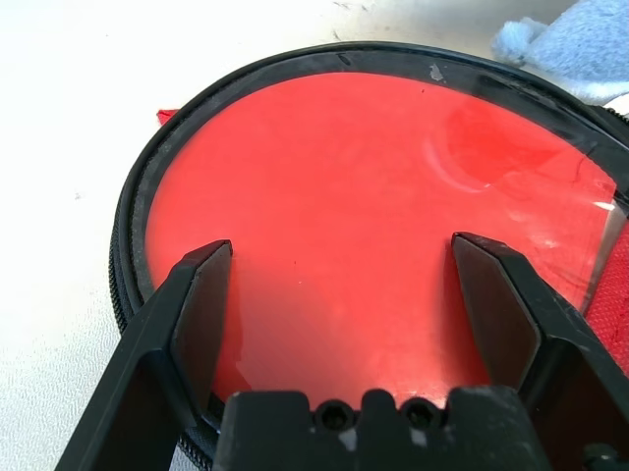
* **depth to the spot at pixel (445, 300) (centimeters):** 11.7
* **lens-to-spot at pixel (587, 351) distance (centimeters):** 6.7
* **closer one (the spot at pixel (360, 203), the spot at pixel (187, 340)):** spot at pixel (187, 340)
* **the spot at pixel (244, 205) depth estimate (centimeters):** 13.6
